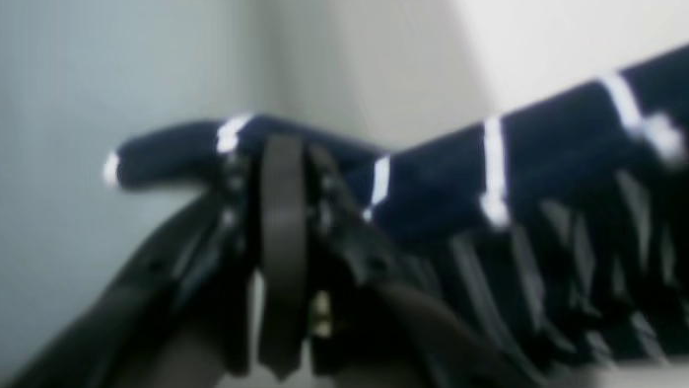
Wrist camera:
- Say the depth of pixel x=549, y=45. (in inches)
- ~16.5in
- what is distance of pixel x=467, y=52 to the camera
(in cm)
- ~45.4cm
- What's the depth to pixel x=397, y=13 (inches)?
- ~19.7in
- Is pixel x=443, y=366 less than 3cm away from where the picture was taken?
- no
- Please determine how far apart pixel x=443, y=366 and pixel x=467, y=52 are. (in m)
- ~0.420m
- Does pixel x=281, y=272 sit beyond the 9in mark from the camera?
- no
